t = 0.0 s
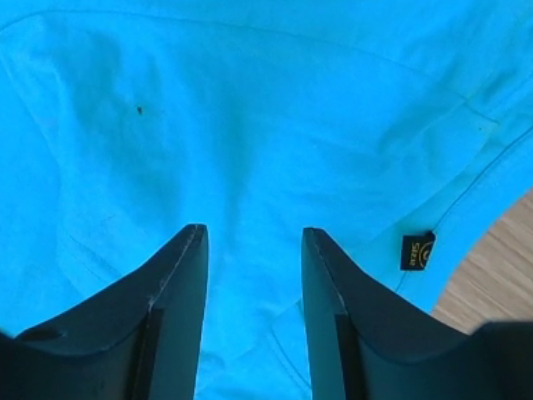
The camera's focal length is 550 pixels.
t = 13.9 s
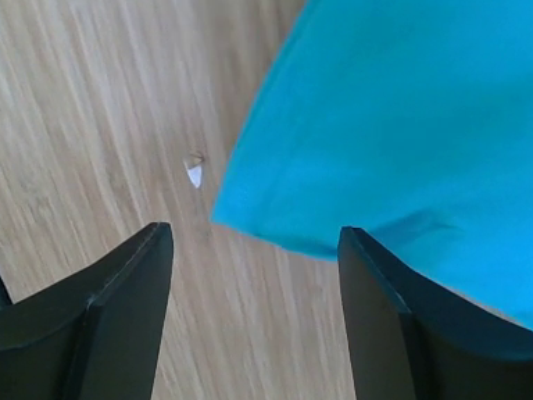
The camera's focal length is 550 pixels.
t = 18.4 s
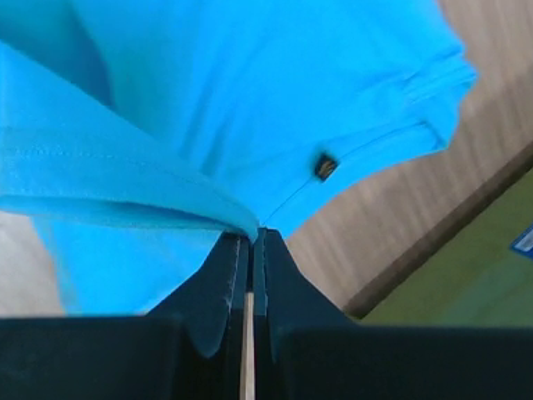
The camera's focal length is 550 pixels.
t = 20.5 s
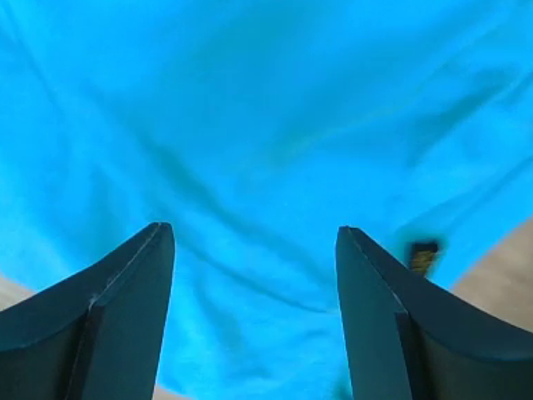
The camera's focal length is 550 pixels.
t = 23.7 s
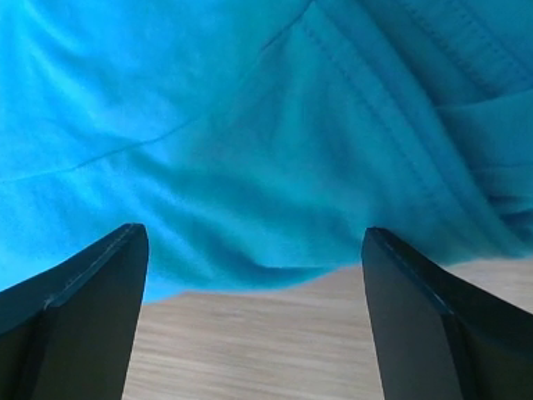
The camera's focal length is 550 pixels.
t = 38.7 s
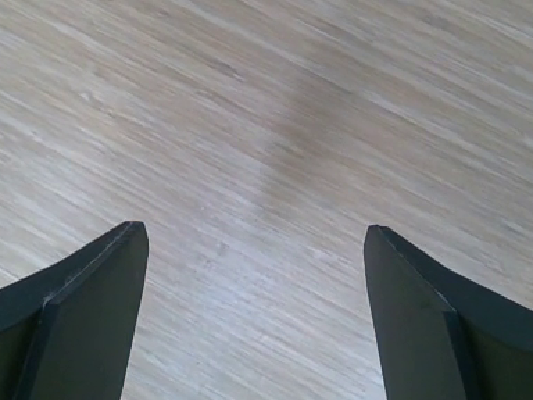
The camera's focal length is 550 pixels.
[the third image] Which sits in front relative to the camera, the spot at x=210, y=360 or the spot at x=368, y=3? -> spot at x=210, y=360
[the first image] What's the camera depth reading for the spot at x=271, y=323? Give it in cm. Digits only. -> 25.2
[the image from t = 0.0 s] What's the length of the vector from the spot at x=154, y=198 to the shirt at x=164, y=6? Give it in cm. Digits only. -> 7.5
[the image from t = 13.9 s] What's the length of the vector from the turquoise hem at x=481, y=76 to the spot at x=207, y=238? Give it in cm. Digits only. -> 11.7
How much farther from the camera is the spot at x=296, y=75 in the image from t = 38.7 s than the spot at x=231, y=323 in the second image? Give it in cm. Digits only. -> 5.8
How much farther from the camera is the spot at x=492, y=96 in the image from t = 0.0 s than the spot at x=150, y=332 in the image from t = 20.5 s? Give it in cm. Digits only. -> 9.8
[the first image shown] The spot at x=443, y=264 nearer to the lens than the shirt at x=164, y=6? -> No
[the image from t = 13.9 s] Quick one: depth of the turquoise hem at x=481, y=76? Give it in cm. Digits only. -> 17.7
